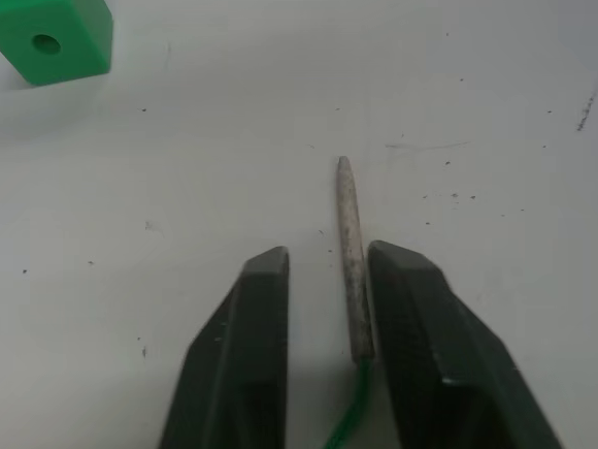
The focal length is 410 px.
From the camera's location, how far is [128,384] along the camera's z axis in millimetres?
96

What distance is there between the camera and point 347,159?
116 millimetres

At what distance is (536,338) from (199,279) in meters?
0.082

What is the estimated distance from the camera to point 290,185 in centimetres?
11.4

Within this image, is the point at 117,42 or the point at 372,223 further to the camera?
the point at 117,42

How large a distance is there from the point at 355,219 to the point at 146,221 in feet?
0.189

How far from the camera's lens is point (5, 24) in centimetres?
11.6

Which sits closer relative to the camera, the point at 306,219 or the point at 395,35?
the point at 306,219

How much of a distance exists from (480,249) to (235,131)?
7.7cm

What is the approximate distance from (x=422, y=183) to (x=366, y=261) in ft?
0.092

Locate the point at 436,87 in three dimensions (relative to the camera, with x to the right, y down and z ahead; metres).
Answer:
(0.043, -0.043, 0.126)

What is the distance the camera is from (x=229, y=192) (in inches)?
4.52

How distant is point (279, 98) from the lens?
12.8 centimetres

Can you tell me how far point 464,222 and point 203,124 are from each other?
8.1 centimetres

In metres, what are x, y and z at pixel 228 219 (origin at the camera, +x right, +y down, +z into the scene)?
(-0.019, -0.001, 0.111)

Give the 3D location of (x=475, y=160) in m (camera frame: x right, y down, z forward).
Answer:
(0.049, -0.018, 0.114)

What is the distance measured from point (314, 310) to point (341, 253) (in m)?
0.016

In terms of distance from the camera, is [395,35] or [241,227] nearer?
[241,227]

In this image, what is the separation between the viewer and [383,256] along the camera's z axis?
8.7 centimetres

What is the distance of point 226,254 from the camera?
107 millimetres

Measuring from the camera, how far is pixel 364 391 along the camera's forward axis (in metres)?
0.089
